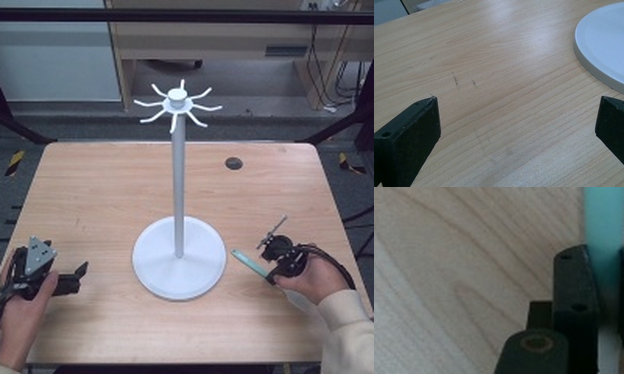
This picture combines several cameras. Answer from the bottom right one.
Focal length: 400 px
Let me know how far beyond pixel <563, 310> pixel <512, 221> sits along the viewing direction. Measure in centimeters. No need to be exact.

4

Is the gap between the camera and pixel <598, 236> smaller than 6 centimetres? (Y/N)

N

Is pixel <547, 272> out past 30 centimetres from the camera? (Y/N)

N

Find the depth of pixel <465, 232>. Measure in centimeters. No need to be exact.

11

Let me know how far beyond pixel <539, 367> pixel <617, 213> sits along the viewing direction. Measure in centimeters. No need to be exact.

3

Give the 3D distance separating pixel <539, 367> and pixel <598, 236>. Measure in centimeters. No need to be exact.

4

